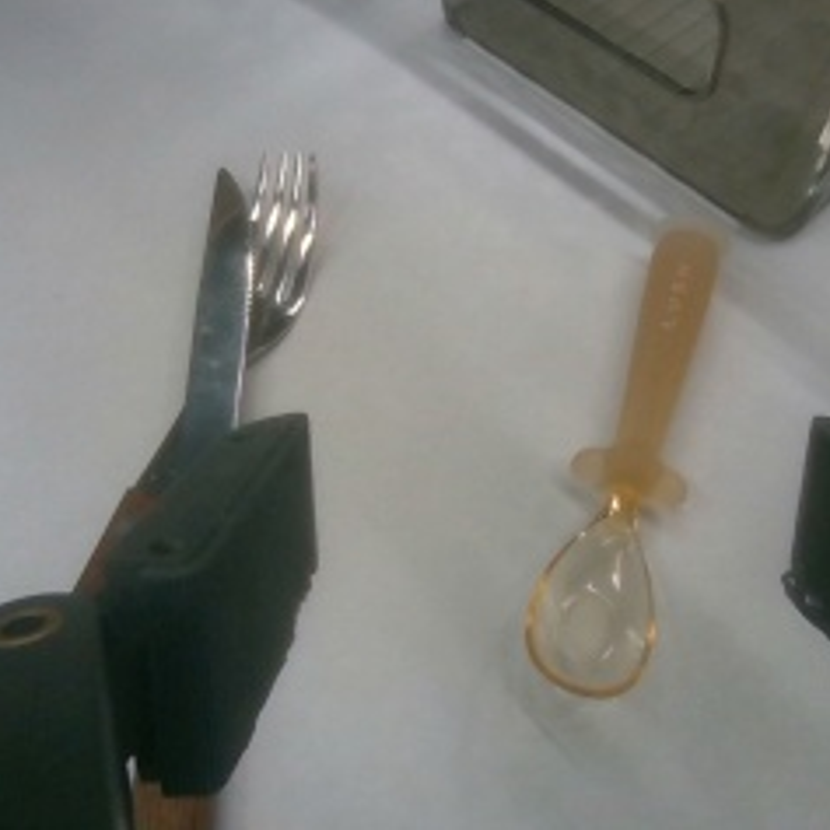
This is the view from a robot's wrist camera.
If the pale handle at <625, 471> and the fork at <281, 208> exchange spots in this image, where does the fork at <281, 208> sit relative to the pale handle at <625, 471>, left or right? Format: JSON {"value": "right"}
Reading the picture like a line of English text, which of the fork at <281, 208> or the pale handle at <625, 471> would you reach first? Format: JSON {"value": "the fork"}
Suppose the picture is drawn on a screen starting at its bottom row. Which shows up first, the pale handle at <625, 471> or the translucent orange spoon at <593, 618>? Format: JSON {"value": "the translucent orange spoon"}
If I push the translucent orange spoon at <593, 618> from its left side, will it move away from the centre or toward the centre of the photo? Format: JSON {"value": "away from the centre"}
